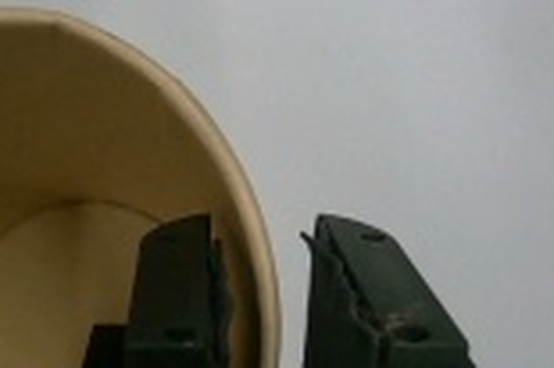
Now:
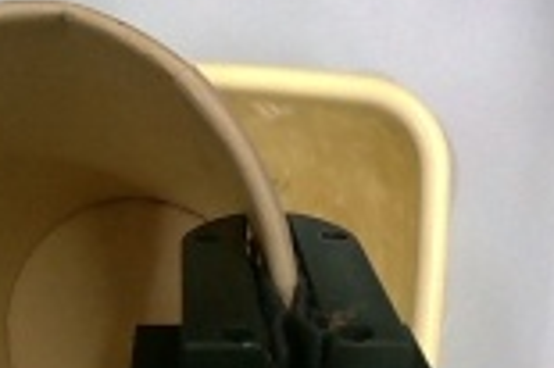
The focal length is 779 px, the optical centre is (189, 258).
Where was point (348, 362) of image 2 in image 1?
on the gripper
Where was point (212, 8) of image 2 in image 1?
out of view
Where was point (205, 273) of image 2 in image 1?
on the gripper
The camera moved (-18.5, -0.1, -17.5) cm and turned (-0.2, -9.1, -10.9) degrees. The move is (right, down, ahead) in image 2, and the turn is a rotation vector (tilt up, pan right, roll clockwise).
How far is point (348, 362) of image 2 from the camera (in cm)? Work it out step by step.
Match in image 1: it moves with the camera, so can't triangulate
Depth ≈ 7.9 cm
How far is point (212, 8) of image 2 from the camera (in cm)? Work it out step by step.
Match in image 1: out of view, so can't triangulate
Depth ≈ 39.5 cm
